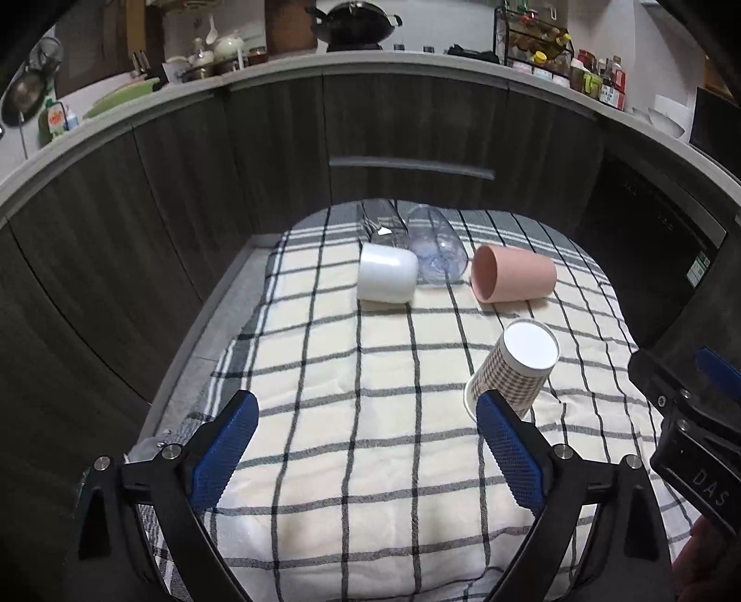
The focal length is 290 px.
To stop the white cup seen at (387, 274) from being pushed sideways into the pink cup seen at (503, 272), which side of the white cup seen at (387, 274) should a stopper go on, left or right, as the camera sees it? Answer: Right
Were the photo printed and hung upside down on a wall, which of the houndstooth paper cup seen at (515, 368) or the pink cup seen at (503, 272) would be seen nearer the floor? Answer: The pink cup
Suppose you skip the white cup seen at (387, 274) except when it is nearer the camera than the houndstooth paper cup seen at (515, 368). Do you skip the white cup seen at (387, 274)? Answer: Yes
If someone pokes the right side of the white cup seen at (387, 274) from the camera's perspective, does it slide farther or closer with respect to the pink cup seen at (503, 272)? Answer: Farther
